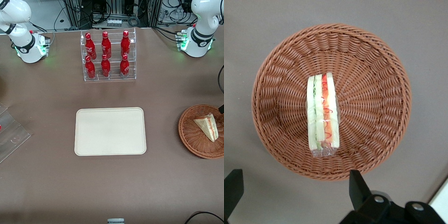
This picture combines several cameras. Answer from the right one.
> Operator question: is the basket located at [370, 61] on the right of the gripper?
yes
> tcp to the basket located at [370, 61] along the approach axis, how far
about 0.20 metres
